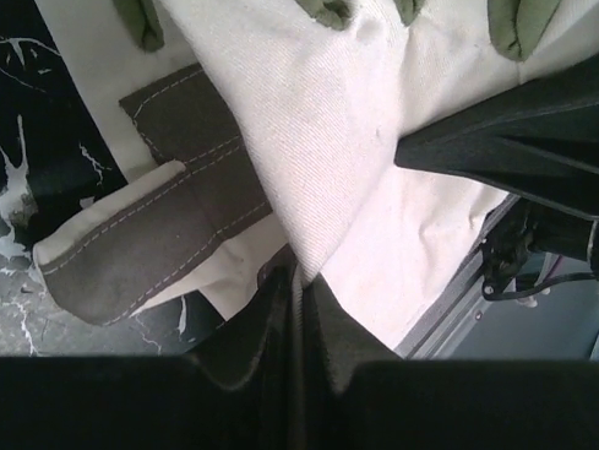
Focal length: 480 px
point <17, 106> distance from lens:
16.1 cm
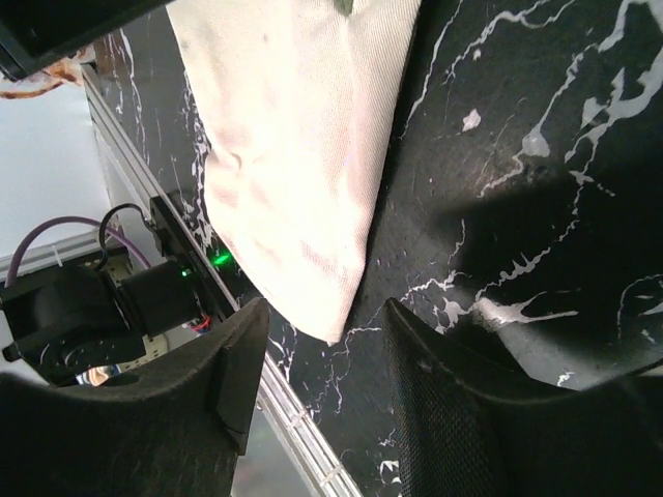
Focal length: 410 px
point <541, 417> distance from lens:
4.4 cm
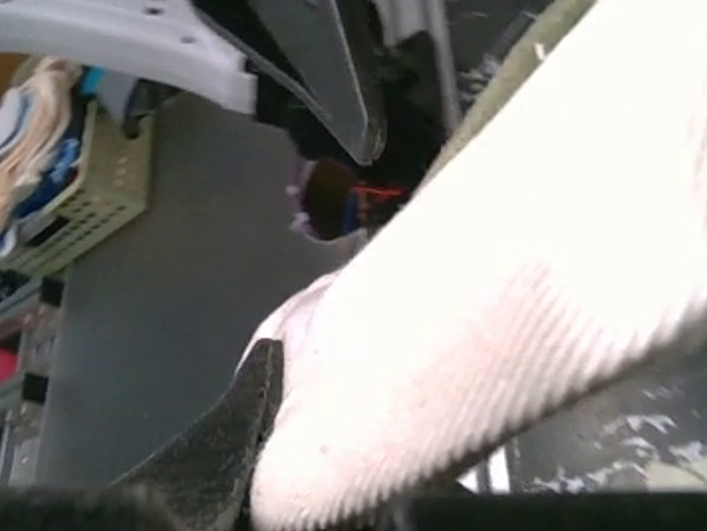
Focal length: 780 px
point <646, 482> distance from lens:
37.7 cm
